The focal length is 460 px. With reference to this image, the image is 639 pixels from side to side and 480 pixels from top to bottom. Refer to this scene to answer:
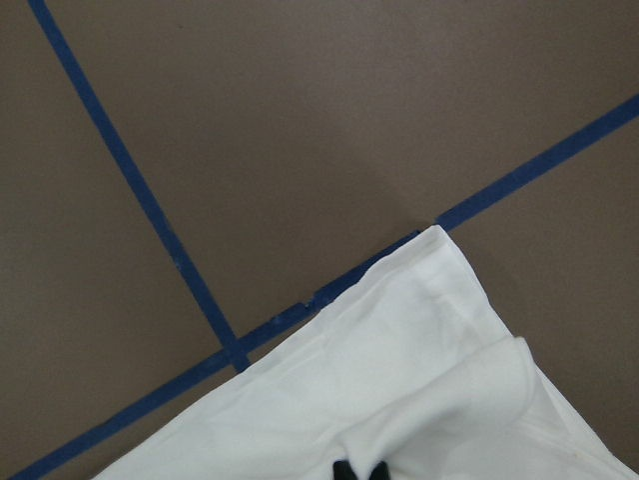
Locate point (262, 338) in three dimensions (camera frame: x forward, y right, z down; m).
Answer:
(0.261, -0.033, 0.056)

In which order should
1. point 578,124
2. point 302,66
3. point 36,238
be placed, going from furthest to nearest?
point 36,238
point 302,66
point 578,124

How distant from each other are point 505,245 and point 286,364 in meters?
0.133

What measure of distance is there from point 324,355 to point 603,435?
5.64 inches

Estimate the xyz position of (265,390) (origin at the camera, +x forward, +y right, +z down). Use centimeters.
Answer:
(25.2, -3.0, 8.3)

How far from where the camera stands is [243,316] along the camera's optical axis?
0.263 m

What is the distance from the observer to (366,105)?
10.18 inches

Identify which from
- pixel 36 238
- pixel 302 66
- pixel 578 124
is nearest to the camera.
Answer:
pixel 578 124

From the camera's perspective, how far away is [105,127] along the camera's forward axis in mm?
285

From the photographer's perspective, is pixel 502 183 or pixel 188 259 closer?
pixel 502 183

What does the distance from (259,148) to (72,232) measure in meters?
0.128

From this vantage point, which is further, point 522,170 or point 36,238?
point 36,238

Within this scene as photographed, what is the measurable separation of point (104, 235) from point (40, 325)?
0.228ft

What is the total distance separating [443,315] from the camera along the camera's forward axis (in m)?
0.235

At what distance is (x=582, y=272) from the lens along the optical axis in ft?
0.773

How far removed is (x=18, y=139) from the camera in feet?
0.968

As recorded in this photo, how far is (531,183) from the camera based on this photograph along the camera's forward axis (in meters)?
0.242

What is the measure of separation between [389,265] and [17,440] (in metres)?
0.252

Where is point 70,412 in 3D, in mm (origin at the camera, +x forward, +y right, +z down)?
(278, -151, 105)

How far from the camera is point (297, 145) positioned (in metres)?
0.264

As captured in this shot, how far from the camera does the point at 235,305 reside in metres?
0.264

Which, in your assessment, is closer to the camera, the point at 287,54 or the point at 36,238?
the point at 287,54

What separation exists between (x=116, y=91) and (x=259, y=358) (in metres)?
0.185
